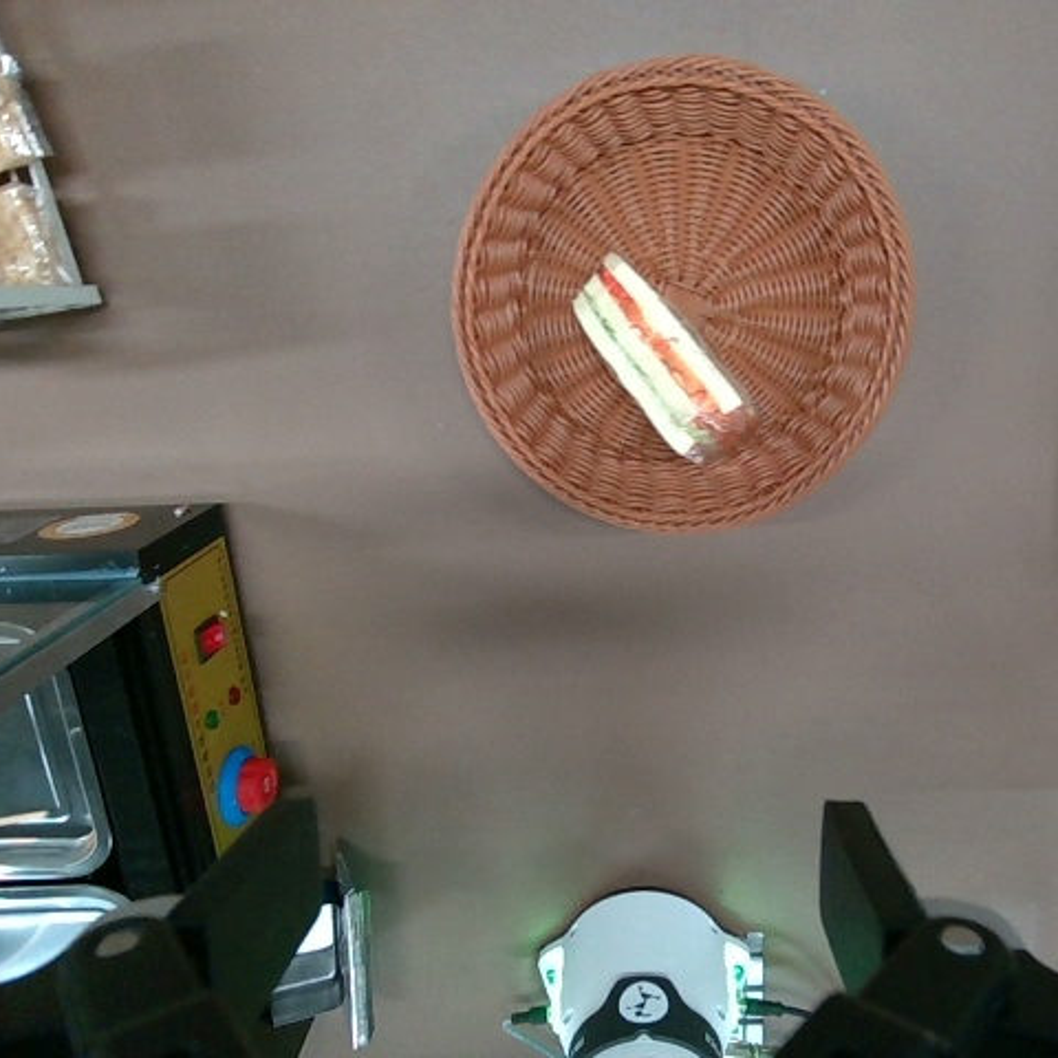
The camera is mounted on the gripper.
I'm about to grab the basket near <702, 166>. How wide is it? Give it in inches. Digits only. 11.4
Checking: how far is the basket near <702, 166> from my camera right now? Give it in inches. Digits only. 21.9
